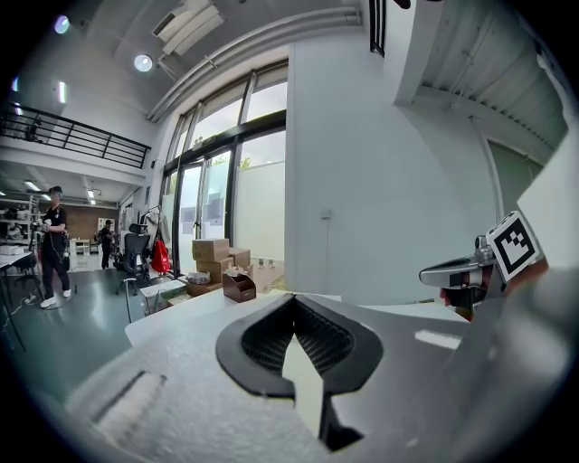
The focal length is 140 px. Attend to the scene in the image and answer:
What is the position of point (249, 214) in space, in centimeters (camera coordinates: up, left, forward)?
(18.6, 54.6, 174.1)

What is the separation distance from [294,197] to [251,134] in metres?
1.396

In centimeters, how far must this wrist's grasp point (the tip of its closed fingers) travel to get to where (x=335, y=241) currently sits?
103.1

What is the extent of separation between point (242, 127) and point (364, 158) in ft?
5.830

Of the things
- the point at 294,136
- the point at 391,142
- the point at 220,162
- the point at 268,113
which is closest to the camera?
the point at 391,142

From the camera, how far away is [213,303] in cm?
54.0

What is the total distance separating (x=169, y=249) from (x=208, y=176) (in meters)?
1.746

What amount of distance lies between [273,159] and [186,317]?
178.6 cm

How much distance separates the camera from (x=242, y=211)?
70.27 inches

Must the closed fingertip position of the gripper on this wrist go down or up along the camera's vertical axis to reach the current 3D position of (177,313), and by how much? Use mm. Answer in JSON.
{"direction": "down", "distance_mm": 290}

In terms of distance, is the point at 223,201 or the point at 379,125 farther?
the point at 223,201

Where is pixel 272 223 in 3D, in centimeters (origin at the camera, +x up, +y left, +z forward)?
(6.1, 21.7, 161.6)

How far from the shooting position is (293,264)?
116.2 centimetres

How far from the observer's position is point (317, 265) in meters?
1.117

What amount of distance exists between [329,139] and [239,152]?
1.369m

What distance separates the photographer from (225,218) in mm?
1794

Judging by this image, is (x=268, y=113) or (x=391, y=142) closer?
(x=391, y=142)

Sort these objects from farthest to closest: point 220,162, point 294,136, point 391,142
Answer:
point 220,162 > point 294,136 > point 391,142

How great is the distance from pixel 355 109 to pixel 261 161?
1285 millimetres

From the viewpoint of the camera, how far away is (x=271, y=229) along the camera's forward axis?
162.0 centimetres

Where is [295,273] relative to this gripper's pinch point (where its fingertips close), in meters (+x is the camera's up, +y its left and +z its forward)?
(-0.342, -0.031, 1.061)

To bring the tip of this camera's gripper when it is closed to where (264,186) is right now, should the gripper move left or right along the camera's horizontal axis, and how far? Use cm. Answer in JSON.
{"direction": "left", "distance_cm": 34.2}

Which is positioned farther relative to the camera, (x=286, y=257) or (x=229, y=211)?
(x=229, y=211)

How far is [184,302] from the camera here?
0.495 metres

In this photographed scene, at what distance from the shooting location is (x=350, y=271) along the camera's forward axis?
1029 millimetres

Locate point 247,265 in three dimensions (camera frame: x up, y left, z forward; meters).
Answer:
(-0.388, 0.461, 1.386)

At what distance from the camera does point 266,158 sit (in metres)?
1.702
